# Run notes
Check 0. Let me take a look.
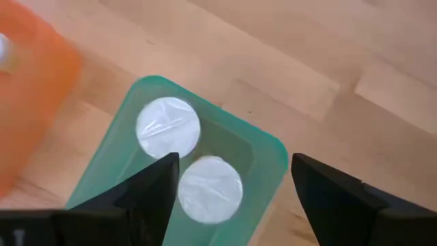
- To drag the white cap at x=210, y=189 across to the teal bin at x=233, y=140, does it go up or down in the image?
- Up
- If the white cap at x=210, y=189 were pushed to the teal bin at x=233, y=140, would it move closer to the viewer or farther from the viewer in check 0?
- Farther
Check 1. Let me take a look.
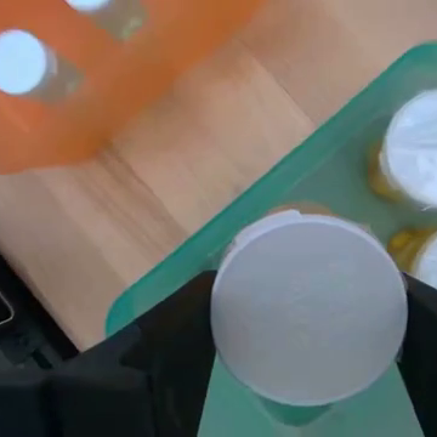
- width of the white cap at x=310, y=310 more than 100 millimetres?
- No
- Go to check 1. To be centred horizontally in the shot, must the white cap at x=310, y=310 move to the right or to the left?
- Left
